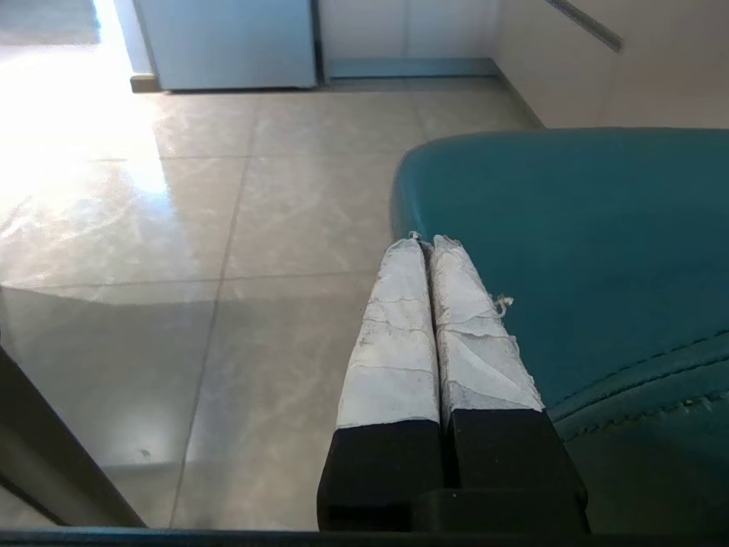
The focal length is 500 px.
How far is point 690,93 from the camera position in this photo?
901mm

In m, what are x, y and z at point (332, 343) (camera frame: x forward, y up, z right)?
(1.052, -0.149, -0.068)

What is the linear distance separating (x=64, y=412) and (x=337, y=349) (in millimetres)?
522

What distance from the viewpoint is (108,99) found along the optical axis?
1992 mm

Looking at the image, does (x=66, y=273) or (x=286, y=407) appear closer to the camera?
(x=286, y=407)

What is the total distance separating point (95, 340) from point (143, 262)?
25.7 centimetres

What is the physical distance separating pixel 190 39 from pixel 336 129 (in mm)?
681

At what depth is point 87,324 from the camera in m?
1.096

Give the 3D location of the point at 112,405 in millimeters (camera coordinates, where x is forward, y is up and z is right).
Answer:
(939, -249, -476)

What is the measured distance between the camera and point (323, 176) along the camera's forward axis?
154.9 cm

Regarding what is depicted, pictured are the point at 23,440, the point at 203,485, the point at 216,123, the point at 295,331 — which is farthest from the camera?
the point at 216,123

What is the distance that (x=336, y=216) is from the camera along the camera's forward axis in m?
1.390

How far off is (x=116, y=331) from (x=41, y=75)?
5.611 ft

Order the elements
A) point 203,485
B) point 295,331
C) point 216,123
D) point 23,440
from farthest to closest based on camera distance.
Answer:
point 216,123
point 295,331
point 203,485
point 23,440

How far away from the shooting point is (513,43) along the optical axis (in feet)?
5.727

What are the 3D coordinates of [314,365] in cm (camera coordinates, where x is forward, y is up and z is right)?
(100.7, -18.6, -10.2)

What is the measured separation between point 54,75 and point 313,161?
4.568ft

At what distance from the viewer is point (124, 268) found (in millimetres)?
1232

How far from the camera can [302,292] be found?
3.817ft

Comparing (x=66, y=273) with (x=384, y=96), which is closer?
(x=66, y=273)

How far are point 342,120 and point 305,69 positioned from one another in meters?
0.336

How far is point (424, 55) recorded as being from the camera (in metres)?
2.097

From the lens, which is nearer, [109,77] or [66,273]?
[66,273]
